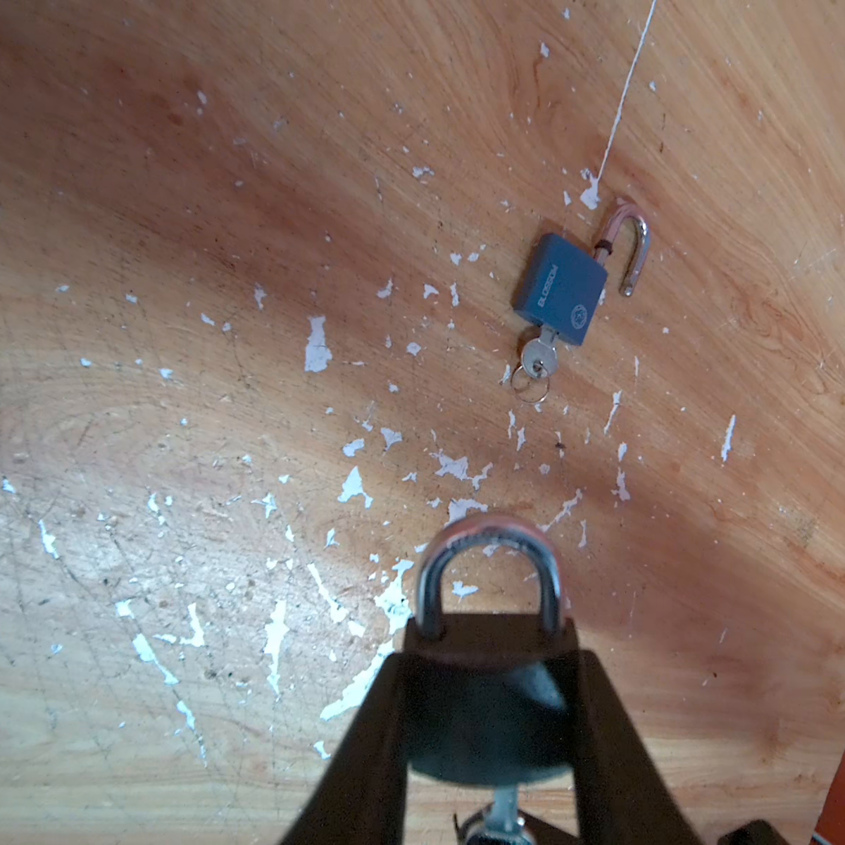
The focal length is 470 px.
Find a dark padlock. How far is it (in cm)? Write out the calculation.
Location: (491, 693)
Edge pixels: (404, 645), (566, 654)
Apparent size = √((566 - 404)² + (654 - 645)²) = 162 px
True size ≈ 2.9 cm
Depth = focal length · true size / apparent size = 470 · 2.9 / 162 = 8.4 cm
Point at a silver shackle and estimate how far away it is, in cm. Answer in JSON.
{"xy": [482, 529], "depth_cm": 8.1}
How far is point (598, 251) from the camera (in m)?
0.223
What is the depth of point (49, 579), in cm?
15.1
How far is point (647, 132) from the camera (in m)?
0.233
